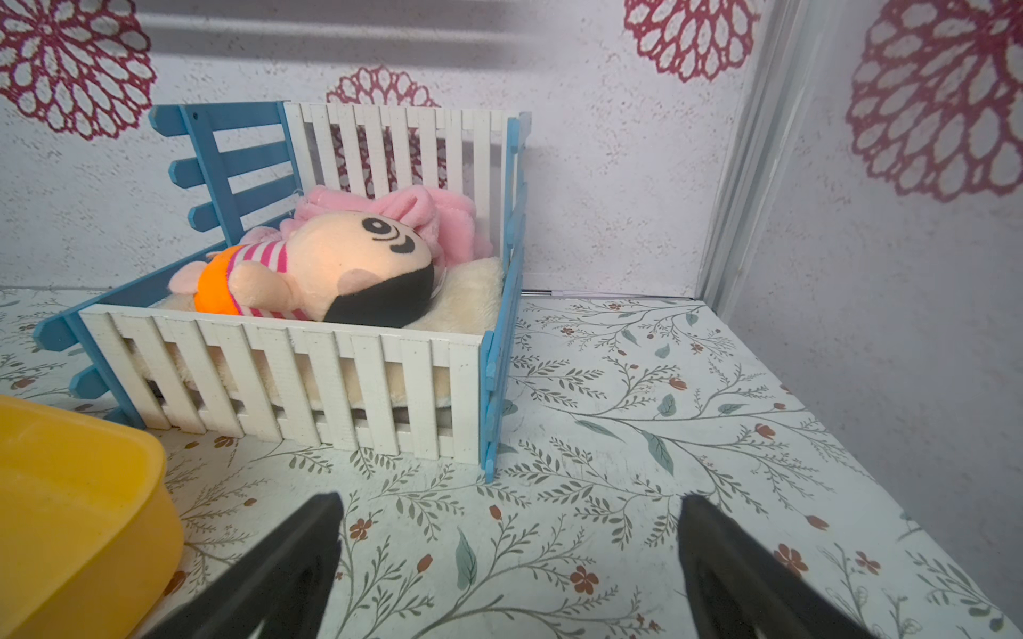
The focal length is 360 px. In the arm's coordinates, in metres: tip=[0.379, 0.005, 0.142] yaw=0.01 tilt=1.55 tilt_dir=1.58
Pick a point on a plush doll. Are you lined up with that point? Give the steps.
Plush doll: at (346, 267)
Spot straight below the gripper: below the image
Error right in the image ≈ -0.115 m
Error up in the image ≈ 0.176 m
Image right, in the arm's axes = (cos(yaw), sin(yaw)) = (cos(0.01), sin(0.01)) = (1.000, 0.010)
Image up, in the arm's axes = (-sin(yaw), cos(yaw)) = (-0.010, 1.000)
Move = error right * image right + error up * image up = -0.115 * (1.000, 0.010) + 0.176 * (-0.010, 1.000) = (-0.117, 0.175) m
Goal = tip + move = (0.379, 0.005) + (-0.117, 0.175) = (0.262, 0.180) m
Length of the move = sqrt((-0.117)^2 + 0.175^2) = 0.211 m
Lined up (within 0.02 m)? 0.211 >= 0.02, so no
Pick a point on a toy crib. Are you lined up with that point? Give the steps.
Toy crib: at (115, 322)
Spot straight below the gripper: below the image
Error right in the image ≈ -0.269 m
Error up in the image ≈ 0.151 m
Image right, in the arm's axes = (cos(yaw), sin(yaw)) = (cos(0.01), sin(0.01)) = (1.000, 0.010)
Image up, in the arm's axes = (-sin(yaw), cos(yaw)) = (-0.010, 1.000)
Move = error right * image right + error up * image up = -0.269 * (1.000, 0.010) + 0.151 * (-0.010, 1.000) = (-0.271, 0.148) m
Goal = tip + move = (0.379, 0.005) + (-0.271, 0.148) = (0.108, 0.153) m
Length of the move = sqrt((-0.271)^2 + 0.148^2) = 0.309 m
Lined up (within 0.02 m)? 0.309 >= 0.02, so no
